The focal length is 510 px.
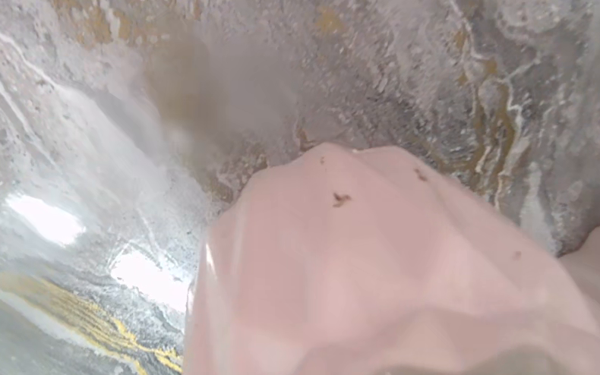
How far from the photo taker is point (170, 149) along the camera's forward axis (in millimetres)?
179

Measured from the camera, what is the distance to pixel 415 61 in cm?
18.8

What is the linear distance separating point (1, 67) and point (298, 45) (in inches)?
3.99

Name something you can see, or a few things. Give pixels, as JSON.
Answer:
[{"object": "gypsophila pot", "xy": [330, 307]}]

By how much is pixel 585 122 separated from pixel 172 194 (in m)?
0.154

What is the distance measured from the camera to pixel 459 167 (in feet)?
0.661

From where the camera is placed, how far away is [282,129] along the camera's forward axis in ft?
0.606

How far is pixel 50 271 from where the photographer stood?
18.1 cm

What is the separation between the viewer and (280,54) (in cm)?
17.8

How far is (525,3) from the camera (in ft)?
0.624

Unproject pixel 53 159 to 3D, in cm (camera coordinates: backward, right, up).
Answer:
(-17.1, -8.8, 0.9)

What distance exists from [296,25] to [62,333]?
0.458 ft

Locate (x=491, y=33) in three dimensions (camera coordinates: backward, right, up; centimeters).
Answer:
(-19.0, 6.4, 5.0)

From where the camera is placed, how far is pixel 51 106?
16.7cm

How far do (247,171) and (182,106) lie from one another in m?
0.032
